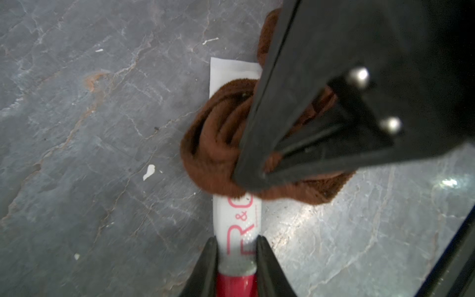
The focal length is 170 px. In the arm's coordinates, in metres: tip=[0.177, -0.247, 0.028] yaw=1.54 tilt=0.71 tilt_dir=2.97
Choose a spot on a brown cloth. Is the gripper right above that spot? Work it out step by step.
Brown cloth: at (210, 151)
Where the gripper would land: (236, 243)
Gap right in the image ≈ -0.015 m
Gap up in the image ≈ 0.047 m
Image right, in the arm's axes = (cos(yaw), sin(yaw)) = (cos(1.54), sin(1.54)) = (0.031, 1.000)
Image up, in the arm's axes = (-sin(yaw), cos(yaw)) = (-1.000, 0.031)
Move = gap right * image right + gap up * image up = -0.015 * (0.031, 1.000) + 0.047 * (-1.000, 0.031) = (-0.047, -0.014) m
New position = tip + move = (0.177, -0.247) + (-0.047, -0.014) = (0.130, -0.261) m
Distance to move = sqrt((-0.047)^2 + (-0.014)^2) = 0.049 m
Lined up (within 0.02 m)? 0.049 >= 0.02, so no
